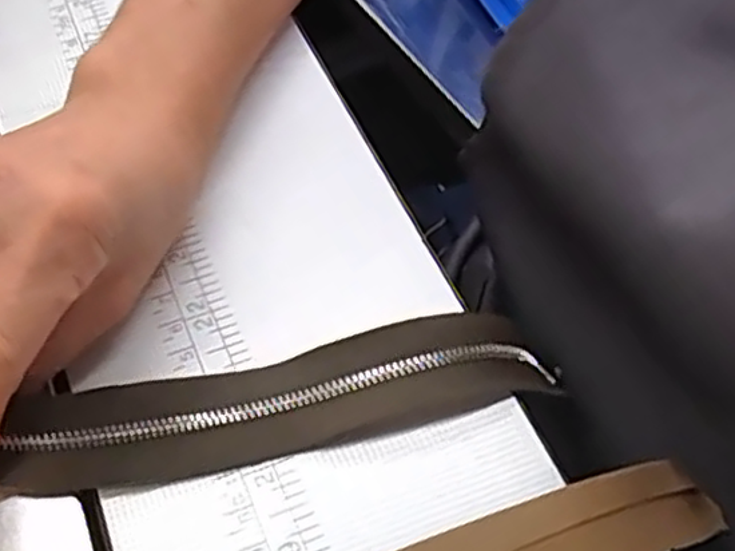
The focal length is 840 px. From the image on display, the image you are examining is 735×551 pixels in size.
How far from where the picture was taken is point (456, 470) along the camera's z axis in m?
0.240

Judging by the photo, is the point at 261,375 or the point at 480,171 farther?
the point at 480,171

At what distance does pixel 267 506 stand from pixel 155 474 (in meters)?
0.032

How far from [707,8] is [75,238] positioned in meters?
0.155

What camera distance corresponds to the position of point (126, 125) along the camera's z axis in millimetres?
233

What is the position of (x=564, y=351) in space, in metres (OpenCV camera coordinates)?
(0.064, 0.025, 0.299)

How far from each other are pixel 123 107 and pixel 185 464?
10.5 cm

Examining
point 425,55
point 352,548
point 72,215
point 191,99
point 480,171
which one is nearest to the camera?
point 72,215

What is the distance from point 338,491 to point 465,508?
0.034 meters

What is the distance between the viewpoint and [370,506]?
232 mm

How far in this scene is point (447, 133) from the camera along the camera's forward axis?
127.6 centimetres

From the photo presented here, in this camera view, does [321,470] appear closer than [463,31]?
Yes

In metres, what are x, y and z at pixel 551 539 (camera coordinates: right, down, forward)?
(0.045, 0.067, 0.229)

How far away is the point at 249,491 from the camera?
229 millimetres

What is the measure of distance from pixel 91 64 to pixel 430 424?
5.90 inches

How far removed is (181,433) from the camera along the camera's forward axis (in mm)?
228

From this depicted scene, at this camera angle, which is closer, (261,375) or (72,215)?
(72,215)

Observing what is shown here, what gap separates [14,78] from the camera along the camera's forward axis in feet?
0.958

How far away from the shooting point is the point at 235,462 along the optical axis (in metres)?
0.232

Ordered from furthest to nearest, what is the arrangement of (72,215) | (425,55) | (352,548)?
(425,55) > (352,548) > (72,215)

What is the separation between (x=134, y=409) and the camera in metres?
0.224

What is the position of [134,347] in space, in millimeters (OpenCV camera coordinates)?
(-70, 22, 246)
